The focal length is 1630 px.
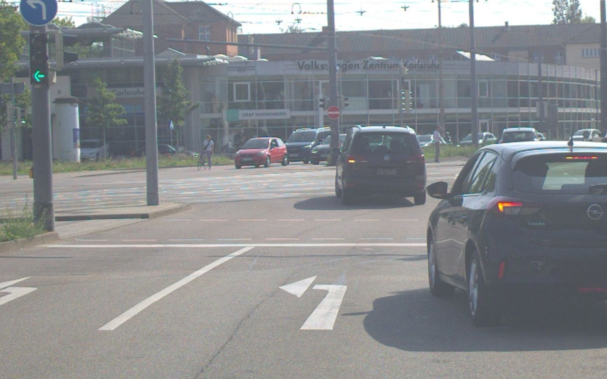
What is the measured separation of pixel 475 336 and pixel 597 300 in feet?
3.42

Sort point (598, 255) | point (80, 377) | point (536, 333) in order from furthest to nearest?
1. point (536, 333)
2. point (598, 255)
3. point (80, 377)

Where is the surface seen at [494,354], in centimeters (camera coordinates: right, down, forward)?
(131, 113, 1126)

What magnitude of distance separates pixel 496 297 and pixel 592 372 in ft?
6.32

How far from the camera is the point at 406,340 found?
11977 mm

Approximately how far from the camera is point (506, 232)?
11643mm

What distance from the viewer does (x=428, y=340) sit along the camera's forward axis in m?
12.0

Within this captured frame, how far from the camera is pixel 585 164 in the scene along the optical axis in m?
11.6

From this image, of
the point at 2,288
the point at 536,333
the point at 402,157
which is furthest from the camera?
the point at 402,157

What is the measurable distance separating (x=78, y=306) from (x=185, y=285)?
6.80 feet

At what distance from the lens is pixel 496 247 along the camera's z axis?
11.6m

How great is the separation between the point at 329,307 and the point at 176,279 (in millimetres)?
3132

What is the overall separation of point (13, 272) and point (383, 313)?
5.71 metres

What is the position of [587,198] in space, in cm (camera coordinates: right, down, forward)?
(201, 6, 1152)

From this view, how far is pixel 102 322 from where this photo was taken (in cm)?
1308

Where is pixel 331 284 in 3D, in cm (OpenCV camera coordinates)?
(28, 95, 1653)

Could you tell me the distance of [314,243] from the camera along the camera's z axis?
899 inches

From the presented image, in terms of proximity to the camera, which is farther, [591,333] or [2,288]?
[2,288]

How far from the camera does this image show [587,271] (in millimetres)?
11605

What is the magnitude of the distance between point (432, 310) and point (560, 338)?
2175 millimetres

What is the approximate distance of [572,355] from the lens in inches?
438

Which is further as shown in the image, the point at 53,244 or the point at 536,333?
the point at 53,244

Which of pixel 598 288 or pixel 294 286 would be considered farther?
pixel 294 286
